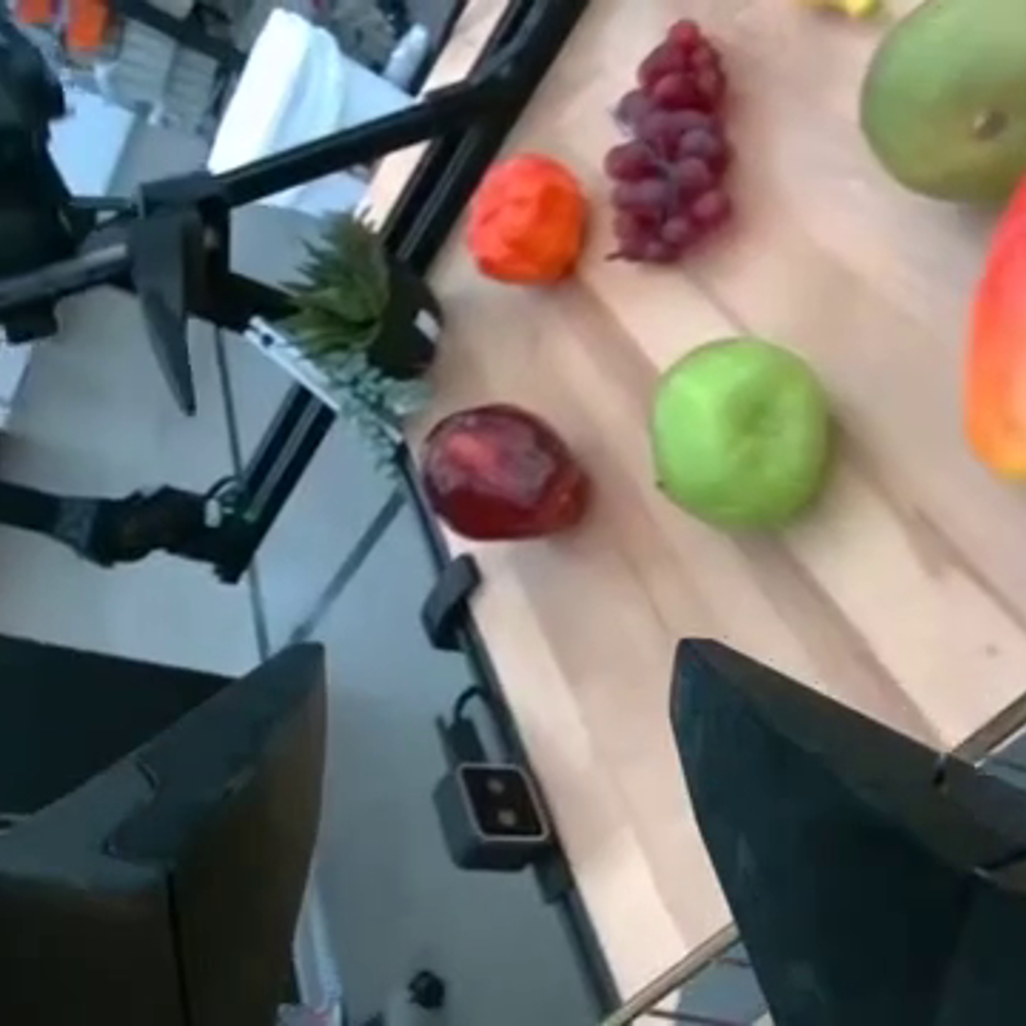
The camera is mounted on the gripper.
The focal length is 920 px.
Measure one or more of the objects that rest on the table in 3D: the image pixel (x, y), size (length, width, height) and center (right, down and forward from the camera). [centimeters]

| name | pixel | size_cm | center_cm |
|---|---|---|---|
| green apple | [739, 434] | [7.1, 4.4, 6.8] | [9.9, -2.8, 38.1] |

